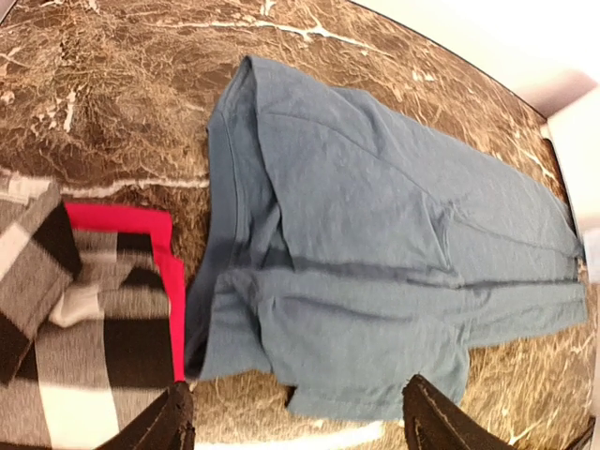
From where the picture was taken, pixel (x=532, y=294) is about 14.3 inches away.
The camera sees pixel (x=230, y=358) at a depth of 7.3 inches.
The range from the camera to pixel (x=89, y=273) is 5.3 inches.
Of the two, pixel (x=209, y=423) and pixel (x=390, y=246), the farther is pixel (x=390, y=246).
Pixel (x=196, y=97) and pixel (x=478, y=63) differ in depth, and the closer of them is pixel (x=196, y=97).
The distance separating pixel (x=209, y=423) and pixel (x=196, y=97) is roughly 10.3 inches.
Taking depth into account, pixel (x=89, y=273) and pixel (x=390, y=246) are 9.4 inches apart.
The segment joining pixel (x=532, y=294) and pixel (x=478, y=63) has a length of 15.6 inches.
